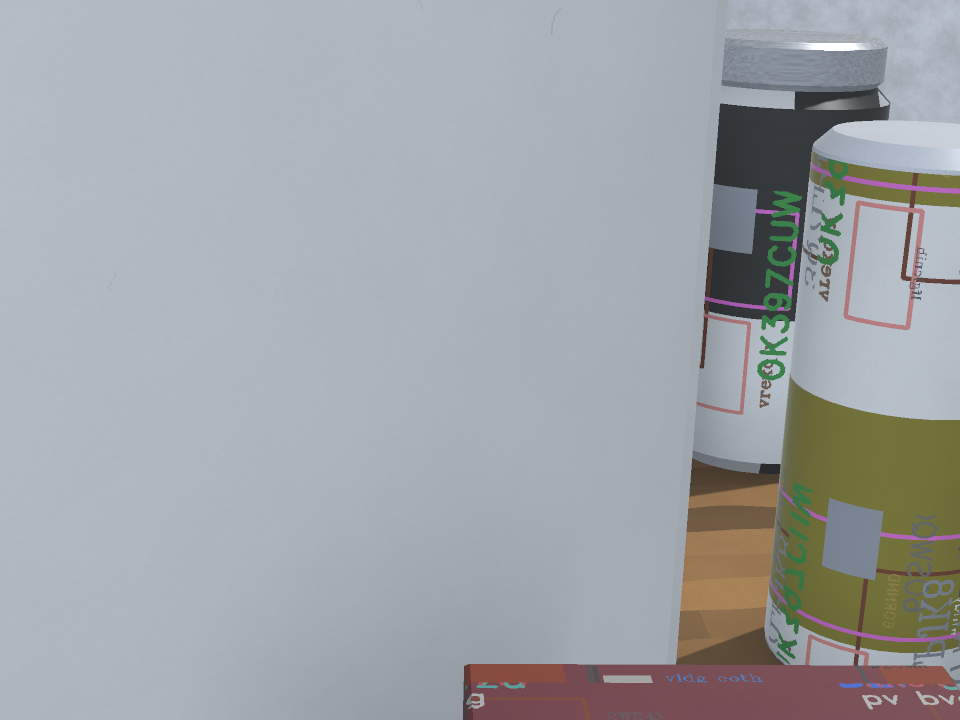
**Question:** What distance is there between the spot at (136, 415) and the spot at (959, 187)? (Unit: millimeters)
**Answer:** 188

**Question:** Does the spot at (397, 60) sit beyond the 400 mm mark from the camera?
**Answer:** no

**Question:** Who's closer to the camera, the spot at (639, 124) or the spot at (920, 330)?
**Answer:** spot at (639, 124)

**Question:** Of the spot at (307, 441) and the spot at (959, 187), is the latter farther from the camera?
**Answer:** yes

**Question:** How far does the camera sit from the spot at (136, 415)? (Unit: millimeters)
**Answer:** 177

**Question:** Give the depth of the spot at (362, 8) relative to the camera. (Unit: millimeters)
**Answer:** 184

